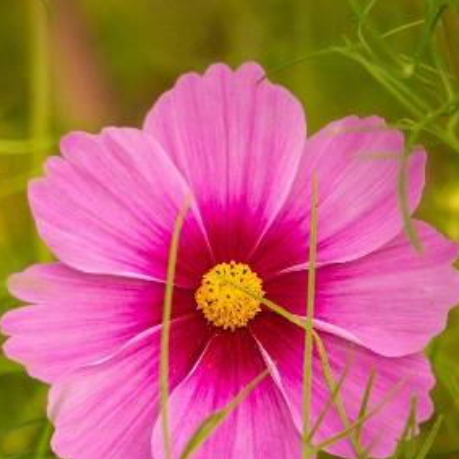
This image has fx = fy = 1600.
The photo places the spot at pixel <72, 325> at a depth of 0.273 m.
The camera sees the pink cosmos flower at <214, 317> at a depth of 0.277 m.
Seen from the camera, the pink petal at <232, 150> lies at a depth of 0.278 m.
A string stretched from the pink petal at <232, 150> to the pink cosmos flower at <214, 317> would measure 0.029 m.
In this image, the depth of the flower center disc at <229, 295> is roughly 0.277 m.
